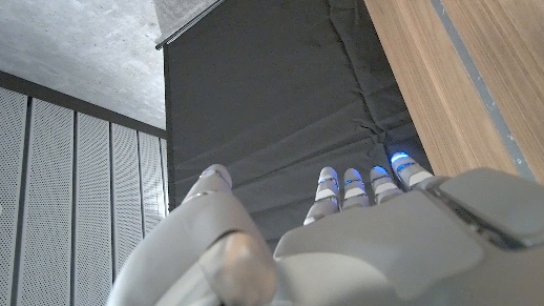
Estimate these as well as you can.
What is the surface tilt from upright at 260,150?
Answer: 8°
